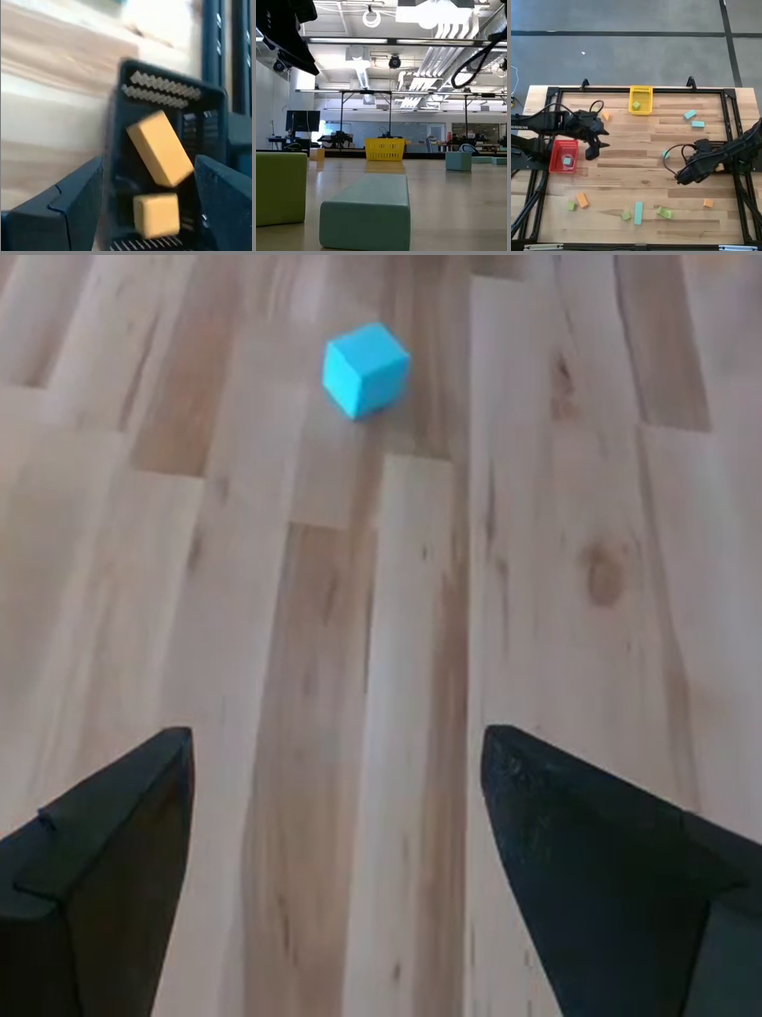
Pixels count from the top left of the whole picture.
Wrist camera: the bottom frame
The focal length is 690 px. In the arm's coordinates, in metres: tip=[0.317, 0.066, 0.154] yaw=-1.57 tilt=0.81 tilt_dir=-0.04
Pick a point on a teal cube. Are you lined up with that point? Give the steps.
Teal cube: at (364, 366)
Going straight down, the gripper lands at: (297, 890)
Error right in the image ≈ 0.034 m
Error up in the image ≈ 0.244 m
Image right, in the arm's axes = (cos(yaw), sin(yaw)) = (cos(-1.57), sin(-1.57)) = (0.001, -1.000)
Image up, in the arm's axes = (-sin(yaw), cos(yaw)) = (1.000, 0.001)
Move = error right × image right + error up × image up = 0.034 × (0.001, -1.000) + 0.244 × (1.000, 0.001) = (0.244, -0.034) m
New position = tip + move = (0.317, 0.066) + (0.244, -0.034) = (0.561, 0.032) m
Length of the move = √(0.244² + (-0.034)²) = 0.246 m
Lined up (within 0.02 m)? 0.246 ≥ 0.02, so no
